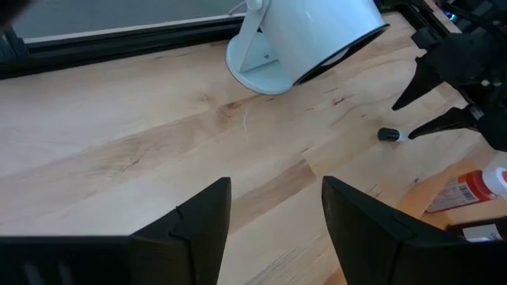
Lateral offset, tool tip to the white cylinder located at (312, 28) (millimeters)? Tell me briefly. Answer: Roughly 40 mm right for the white cylinder located at (312, 28).
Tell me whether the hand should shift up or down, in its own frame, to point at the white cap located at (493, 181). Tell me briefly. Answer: Go down.
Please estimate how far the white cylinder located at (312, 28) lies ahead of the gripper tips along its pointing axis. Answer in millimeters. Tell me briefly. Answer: Still 152 mm.
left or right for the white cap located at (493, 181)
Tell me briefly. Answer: My answer: right.
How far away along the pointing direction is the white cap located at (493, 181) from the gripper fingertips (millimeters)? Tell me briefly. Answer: 147 mm ahead.
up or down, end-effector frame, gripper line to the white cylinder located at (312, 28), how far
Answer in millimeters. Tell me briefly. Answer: 76 mm up in the tool frame.
